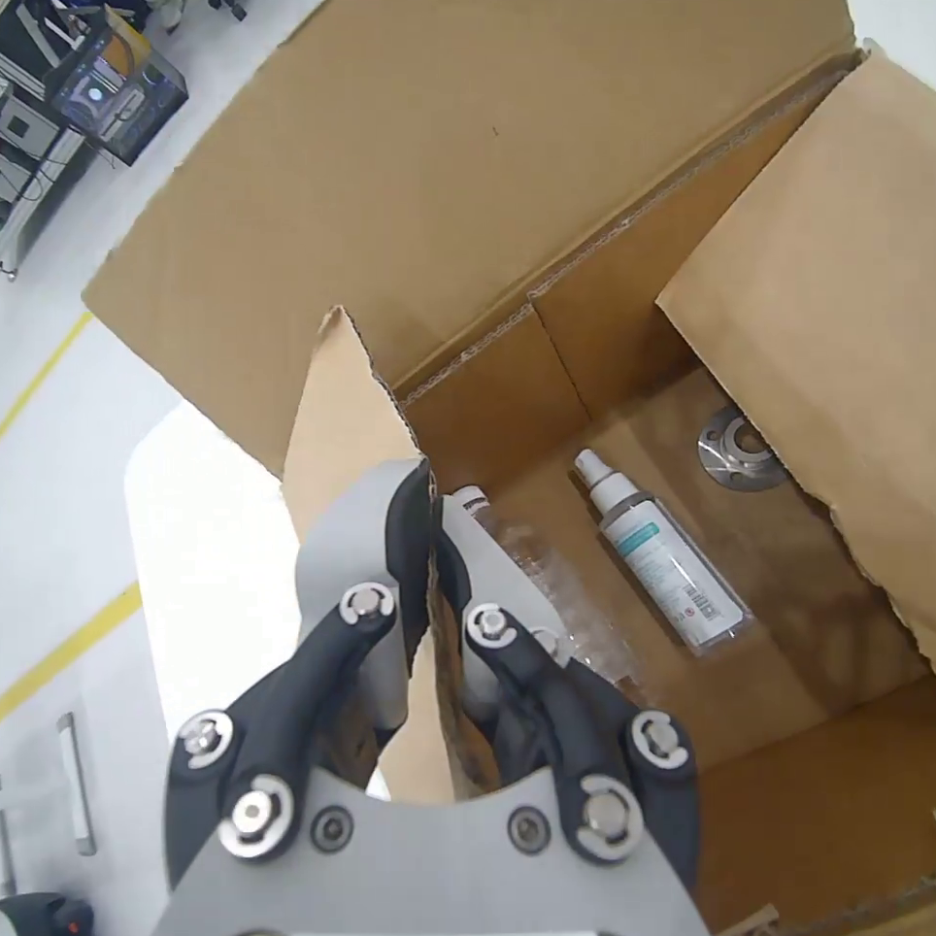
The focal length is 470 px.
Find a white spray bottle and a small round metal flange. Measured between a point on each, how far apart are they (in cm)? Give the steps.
White spray bottle: at (657, 558), depth ≈ 26.7 cm
Small round metal flange: at (740, 452), depth ≈ 28.2 cm
Difference in the image plane ≈ 8.7 cm
Depth difference = 28.2 − 26.7 = 1.5 cm
Total distance = √(difference in the image plane² + depth difference²) = √(8.7² + 1.5²) = 8.8 cm
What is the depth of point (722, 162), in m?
0.180
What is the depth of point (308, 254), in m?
0.195
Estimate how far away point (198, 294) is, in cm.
20.5
